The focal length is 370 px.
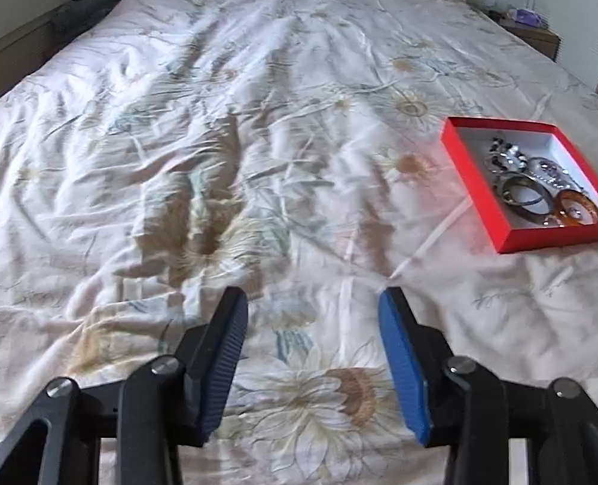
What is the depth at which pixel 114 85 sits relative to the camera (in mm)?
666

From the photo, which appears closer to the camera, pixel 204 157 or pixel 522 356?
pixel 522 356

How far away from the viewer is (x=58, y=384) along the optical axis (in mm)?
69

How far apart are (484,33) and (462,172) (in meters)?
0.873

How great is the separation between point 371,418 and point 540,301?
0.663 ft

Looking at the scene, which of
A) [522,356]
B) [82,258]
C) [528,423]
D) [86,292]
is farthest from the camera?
[82,258]

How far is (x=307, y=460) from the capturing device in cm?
21.5

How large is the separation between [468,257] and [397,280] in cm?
8.3

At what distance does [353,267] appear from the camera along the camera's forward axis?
34.4 centimetres

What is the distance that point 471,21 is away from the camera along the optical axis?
103.1cm

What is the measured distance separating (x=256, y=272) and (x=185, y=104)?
14.24 inches

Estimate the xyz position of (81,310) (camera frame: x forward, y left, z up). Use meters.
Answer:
(0.306, 0.208, -0.071)

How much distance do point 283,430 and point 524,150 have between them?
495 millimetres

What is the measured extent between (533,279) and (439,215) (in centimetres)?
12.8

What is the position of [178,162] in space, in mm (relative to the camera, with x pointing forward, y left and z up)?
(434, 151, 98)

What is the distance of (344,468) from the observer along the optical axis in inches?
8.23

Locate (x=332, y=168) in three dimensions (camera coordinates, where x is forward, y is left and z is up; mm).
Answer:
(453, -41, 93)

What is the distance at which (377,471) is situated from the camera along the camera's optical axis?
20.8 centimetres

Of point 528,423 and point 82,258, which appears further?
point 82,258

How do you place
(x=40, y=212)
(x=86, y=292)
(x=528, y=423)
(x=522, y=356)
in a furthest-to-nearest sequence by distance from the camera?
(x=40, y=212)
(x=86, y=292)
(x=522, y=356)
(x=528, y=423)

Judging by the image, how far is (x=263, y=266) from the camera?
0.352 meters

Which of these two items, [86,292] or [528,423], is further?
[86,292]

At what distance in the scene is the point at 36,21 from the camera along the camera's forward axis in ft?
4.164
